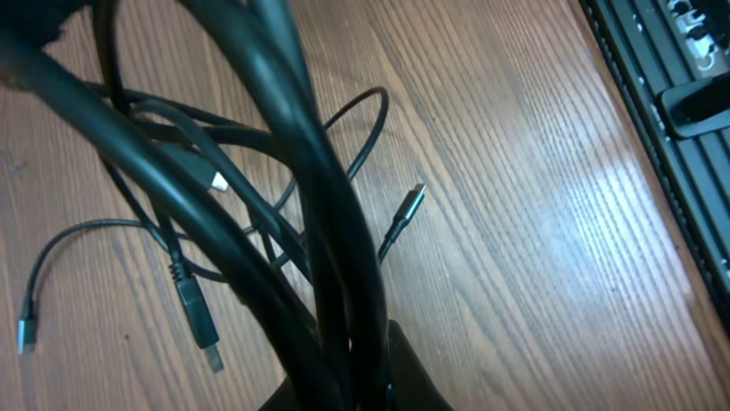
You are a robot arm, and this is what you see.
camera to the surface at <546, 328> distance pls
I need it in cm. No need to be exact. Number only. 31
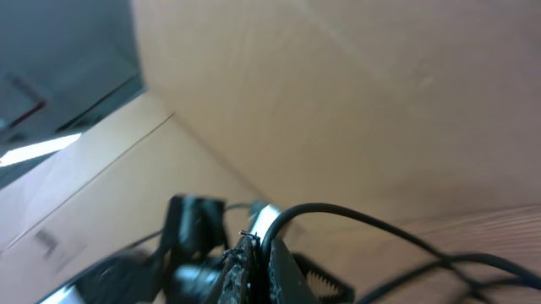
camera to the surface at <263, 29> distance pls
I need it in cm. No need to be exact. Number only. 44
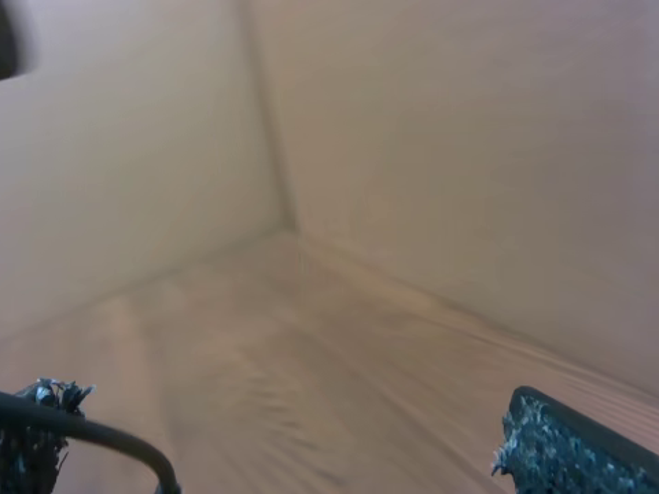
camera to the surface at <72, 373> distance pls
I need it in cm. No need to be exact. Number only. 63
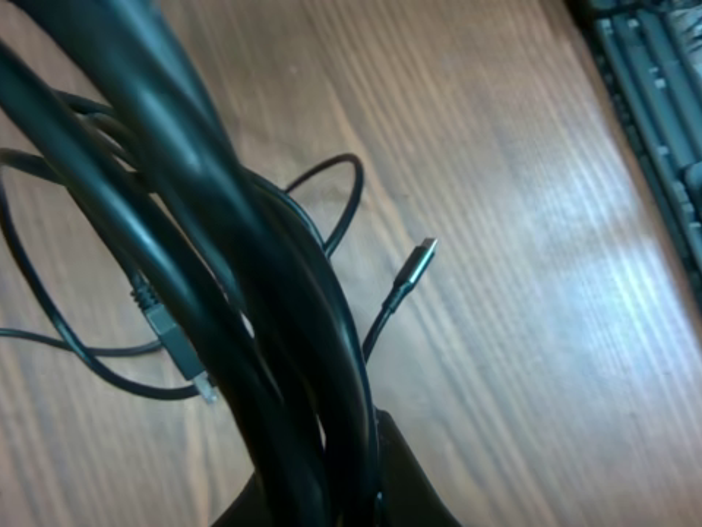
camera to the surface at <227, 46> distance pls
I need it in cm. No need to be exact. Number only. 36
